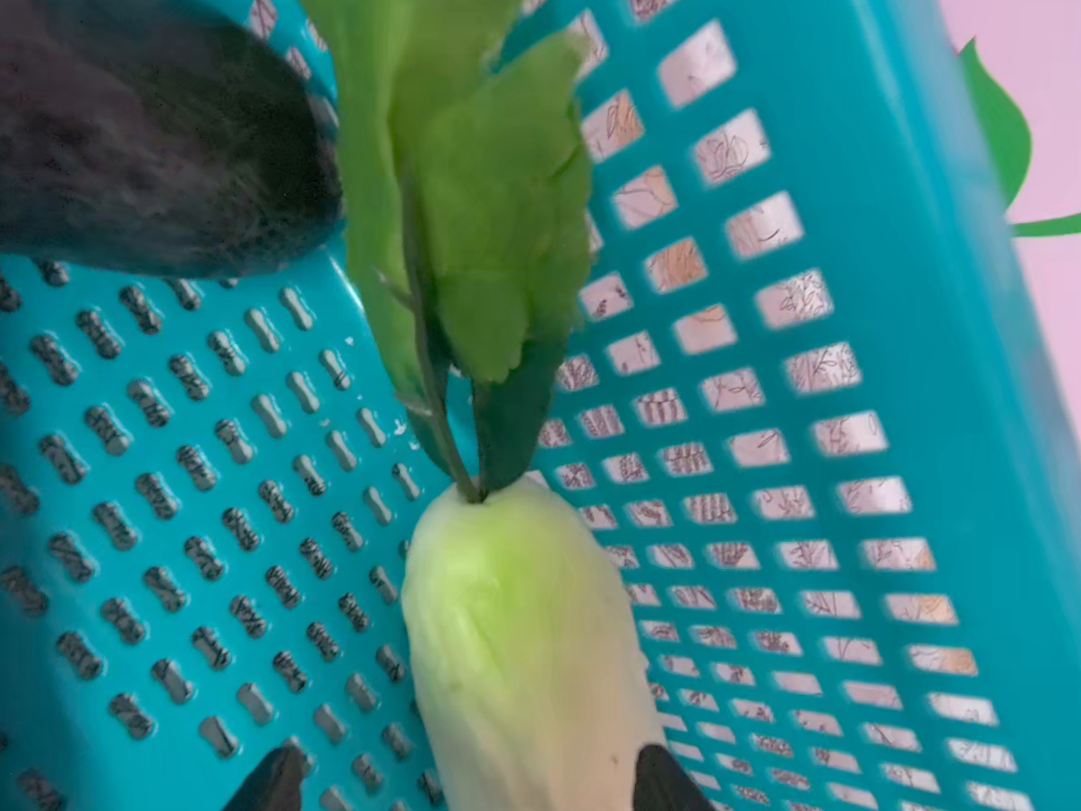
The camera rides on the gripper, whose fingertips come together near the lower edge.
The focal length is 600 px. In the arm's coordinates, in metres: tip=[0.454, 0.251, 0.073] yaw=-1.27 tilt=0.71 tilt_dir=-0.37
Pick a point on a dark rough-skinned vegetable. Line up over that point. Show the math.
Dark rough-skinned vegetable: at (36, 132)
Spot straight below the gripper: (351, 685)
Offset right in the picture ≈ -0.058 m
Offset up in the picture ≈ 0.085 m
Picture right, in the arm's axes = (cos(yaw), sin(yaw)) = (cos(-1.27), sin(-1.27)) = (0.296, -0.955)
Picture up, in the arm's axes = (-sin(yaw), cos(yaw)) = (0.955, 0.296)
Move = offset right · picture right + offset up · picture up = -0.058 · (0.296, -0.955) + 0.085 · (0.955, 0.296) = (0.064, 0.081) m
Goal = tip + move = (0.454, 0.251) + (0.064, 0.081) = (0.518, 0.332) m
Distance to move = √(0.064² + 0.081²) = 0.103 m
Lined up before moving (within 0.02 m)? 0.103 ≥ 0.02, so no
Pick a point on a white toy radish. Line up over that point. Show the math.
White toy radish: at (528, 663)
Spot straight below the gripper: (351, 685)
Offset right in the picture ≈ 0.017 m
Offset up in the picture ≈ 0.015 m
Picture right, in the arm's axes = (cos(yaw), sin(yaw)) = (cos(-1.27), sin(-1.27)) = (0.296, -0.955)
Picture up, in the arm's axes = (-sin(yaw), cos(yaw)) = (0.955, 0.296)
Move = offset right · picture right + offset up · picture up = 0.017 · (0.296, -0.955) + 0.015 · (0.955, 0.296) = (0.019, -0.012) m
Goal = tip + move = (0.454, 0.251) + (0.019, -0.012) = (0.473, 0.239) m
Distance to move = √(0.019² + (-0.012)²) = 0.022 m
Lined up before moving (within 0.02 m)? 0.022 ≥ 0.02, so no
